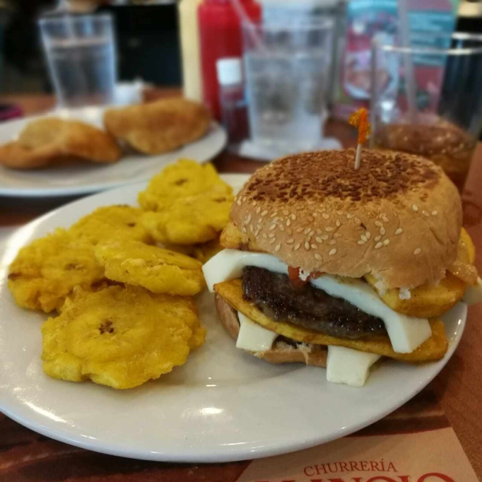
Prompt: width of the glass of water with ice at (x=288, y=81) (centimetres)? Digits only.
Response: 7.4

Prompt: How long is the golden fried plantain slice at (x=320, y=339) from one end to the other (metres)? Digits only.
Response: 0.116

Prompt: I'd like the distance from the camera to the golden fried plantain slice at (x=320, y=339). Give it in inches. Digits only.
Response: 13.8

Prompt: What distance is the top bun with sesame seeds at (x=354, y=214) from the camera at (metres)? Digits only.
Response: 0.339

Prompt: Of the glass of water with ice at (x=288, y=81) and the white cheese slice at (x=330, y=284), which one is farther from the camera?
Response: glass of water with ice

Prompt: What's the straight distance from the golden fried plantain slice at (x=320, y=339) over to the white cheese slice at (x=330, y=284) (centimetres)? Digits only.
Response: 2.7

